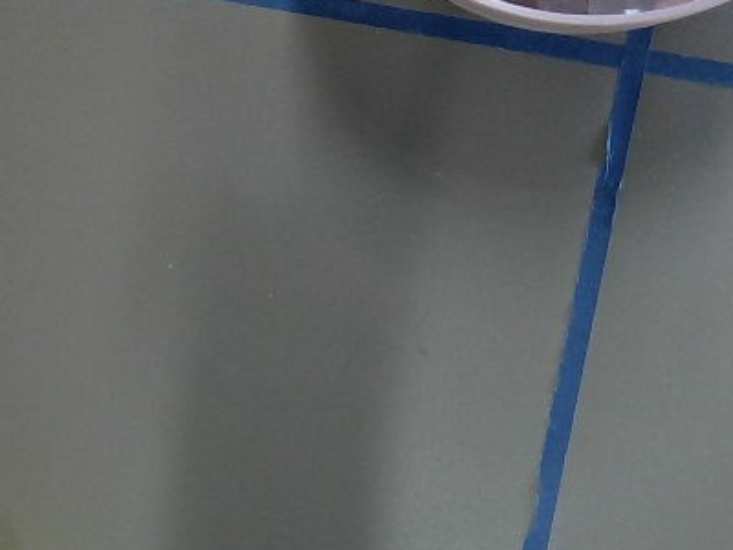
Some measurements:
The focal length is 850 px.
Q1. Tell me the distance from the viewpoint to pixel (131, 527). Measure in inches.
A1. 14.9 in

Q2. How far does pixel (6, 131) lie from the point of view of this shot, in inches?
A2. 15.0 in

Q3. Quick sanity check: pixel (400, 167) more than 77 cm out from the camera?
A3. no

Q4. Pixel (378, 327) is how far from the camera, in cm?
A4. 36.6 cm

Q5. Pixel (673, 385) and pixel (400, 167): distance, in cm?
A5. 14.6 cm

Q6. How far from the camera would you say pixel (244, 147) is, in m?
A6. 0.370 m

